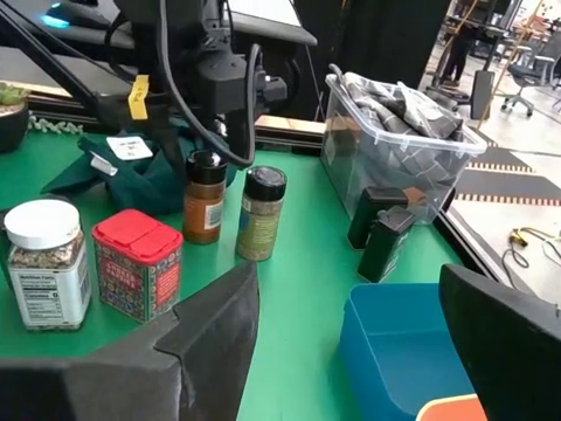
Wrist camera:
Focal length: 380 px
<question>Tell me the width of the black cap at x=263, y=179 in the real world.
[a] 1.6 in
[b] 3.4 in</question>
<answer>[a]</answer>
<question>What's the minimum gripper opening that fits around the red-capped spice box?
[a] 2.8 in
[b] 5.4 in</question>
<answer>[a]</answer>
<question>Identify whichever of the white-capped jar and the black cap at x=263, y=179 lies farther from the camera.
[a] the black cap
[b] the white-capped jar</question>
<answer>[a]</answer>
